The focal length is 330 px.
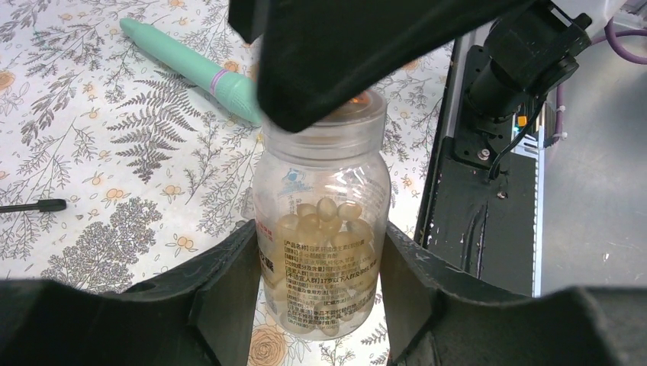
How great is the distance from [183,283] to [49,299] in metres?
0.040

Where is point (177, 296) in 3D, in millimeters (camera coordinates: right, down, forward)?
(-28, 21, 62)

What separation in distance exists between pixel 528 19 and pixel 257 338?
401 millimetres

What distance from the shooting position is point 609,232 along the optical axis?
1.260 feet

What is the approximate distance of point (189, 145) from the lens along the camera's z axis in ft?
1.247

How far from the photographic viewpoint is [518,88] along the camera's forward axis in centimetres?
37.2

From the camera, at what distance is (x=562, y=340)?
3.8 centimetres

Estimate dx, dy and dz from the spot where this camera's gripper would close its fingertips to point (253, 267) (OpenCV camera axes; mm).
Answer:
(-25, 12, -26)

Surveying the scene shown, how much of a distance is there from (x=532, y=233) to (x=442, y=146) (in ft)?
0.471

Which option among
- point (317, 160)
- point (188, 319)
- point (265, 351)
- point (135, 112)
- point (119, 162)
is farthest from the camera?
point (135, 112)

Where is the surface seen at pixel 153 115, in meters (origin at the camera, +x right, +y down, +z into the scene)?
(-0.206, -0.085, 0.391)

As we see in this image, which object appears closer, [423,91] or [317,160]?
[317,160]

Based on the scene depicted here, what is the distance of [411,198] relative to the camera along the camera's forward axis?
0.380 meters

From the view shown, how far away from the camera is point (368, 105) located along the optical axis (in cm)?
9.7

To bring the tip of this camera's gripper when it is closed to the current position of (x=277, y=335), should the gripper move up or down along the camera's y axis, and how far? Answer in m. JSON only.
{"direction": "down", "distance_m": 0.122}

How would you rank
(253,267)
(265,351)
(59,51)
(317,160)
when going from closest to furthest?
(317,160)
(253,267)
(265,351)
(59,51)

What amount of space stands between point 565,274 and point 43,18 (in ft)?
2.366

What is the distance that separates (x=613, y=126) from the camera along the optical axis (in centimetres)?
45.0

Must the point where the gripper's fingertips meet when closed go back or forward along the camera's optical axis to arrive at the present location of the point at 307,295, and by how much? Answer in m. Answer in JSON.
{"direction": "back", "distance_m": 0.033}

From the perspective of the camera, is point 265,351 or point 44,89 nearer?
point 265,351

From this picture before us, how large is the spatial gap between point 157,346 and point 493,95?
0.432 meters

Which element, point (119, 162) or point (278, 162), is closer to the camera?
point (278, 162)

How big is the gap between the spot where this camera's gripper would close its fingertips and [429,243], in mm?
245

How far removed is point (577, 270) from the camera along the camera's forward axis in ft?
1.185

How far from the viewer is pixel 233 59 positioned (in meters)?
0.436

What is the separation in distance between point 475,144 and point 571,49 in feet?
0.441

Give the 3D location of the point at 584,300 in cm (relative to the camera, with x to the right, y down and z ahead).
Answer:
(2.8, 1.2, 3.5)
